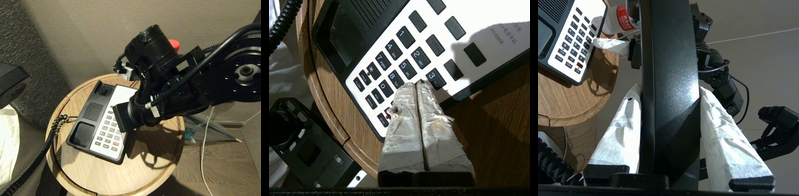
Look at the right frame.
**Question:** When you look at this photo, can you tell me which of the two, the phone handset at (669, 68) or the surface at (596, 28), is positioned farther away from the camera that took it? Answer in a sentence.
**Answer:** Depth comparison of the phone handset at (669, 68) and the surface at (596, 28): the farther is the surface at (596, 28).

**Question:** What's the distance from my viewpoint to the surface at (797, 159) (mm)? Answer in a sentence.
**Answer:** The surface at (797, 159) appears at a camera distance of 892 millimeters.

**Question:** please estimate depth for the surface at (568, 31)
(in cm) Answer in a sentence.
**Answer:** In camera coordinates, the surface at (568, 31) has a depth of 31.2 centimeters.

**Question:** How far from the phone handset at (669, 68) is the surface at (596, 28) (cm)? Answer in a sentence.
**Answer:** The distance from the surface at (596, 28) to the phone handset at (669, 68) is 35.0 centimeters.

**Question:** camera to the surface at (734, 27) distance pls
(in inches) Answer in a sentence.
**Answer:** Looking through the camera, the surface at (734, 27) is about 36.5 inches away.

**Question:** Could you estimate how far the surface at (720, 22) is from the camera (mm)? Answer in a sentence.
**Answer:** From where the picture was taken, the surface at (720, 22) is about 884 millimeters away.

